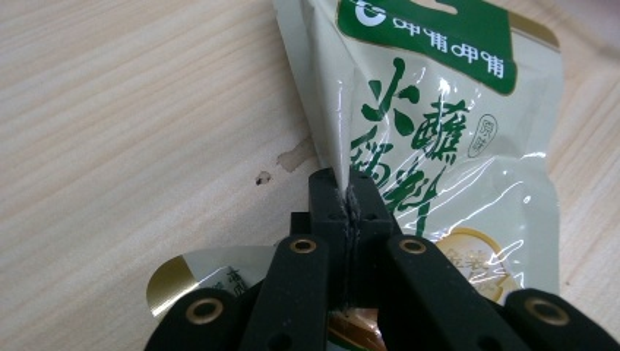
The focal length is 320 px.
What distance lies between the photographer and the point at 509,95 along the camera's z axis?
129 mm

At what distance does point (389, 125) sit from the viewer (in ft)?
0.348

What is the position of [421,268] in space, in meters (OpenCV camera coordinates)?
(0.023, 0.019, 0.065)

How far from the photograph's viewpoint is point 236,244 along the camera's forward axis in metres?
0.111

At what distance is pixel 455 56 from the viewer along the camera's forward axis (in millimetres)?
127

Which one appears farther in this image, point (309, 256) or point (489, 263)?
point (489, 263)

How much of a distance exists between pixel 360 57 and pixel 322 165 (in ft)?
0.126

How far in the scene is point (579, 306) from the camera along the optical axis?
0.370ft

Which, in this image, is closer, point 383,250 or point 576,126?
point 383,250

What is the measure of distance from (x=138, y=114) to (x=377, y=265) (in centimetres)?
10.9

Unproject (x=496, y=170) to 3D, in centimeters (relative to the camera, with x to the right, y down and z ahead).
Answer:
(6.4, -0.2, 10.9)

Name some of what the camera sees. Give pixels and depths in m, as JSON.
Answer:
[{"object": "green-and-cream snack pouch", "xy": [445, 146], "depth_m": 0.107}]

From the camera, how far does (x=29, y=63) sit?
131mm

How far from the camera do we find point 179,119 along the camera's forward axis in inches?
5.00

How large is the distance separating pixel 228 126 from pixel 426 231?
0.274 feet

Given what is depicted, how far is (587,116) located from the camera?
0.144 m

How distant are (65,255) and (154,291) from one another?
33mm

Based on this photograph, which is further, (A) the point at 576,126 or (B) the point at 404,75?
(A) the point at 576,126
